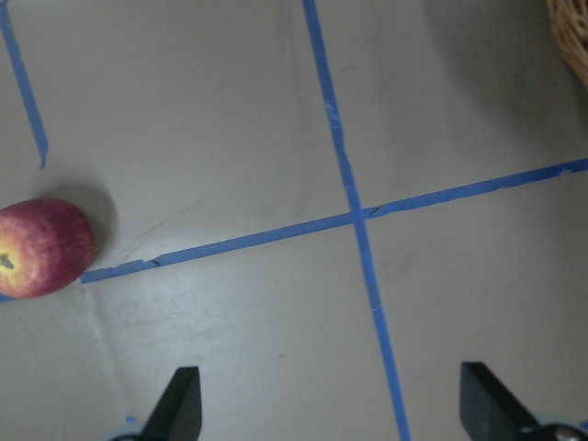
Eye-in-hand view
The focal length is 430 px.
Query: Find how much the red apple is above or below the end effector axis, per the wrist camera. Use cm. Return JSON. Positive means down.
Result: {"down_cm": -2.3}
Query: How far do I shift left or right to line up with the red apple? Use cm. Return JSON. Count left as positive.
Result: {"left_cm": 19.5}
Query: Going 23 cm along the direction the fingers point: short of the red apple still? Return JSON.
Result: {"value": false}
